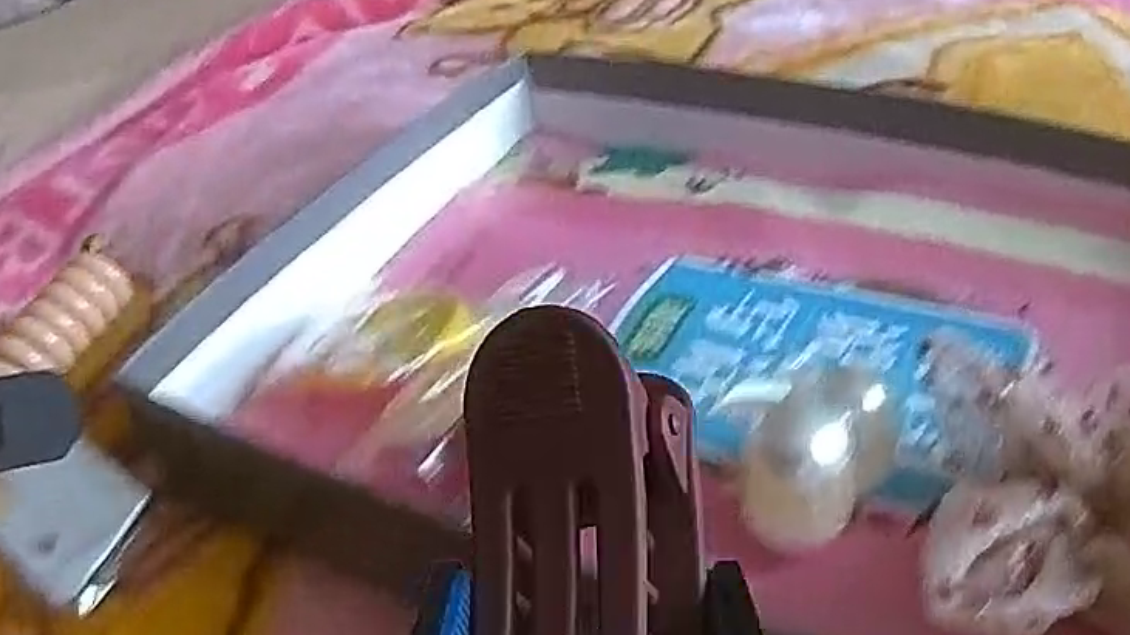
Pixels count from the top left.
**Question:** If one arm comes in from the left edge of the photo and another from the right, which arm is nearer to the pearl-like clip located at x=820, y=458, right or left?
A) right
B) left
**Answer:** A) right

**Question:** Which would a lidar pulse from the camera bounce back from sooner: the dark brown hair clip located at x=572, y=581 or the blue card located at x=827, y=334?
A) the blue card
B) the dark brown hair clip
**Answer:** B) the dark brown hair clip

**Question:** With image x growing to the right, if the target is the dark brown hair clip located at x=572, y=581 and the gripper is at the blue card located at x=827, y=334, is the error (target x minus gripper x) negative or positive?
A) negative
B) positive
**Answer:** A) negative

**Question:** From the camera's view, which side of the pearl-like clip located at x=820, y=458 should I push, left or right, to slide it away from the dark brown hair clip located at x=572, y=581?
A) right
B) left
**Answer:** B) left

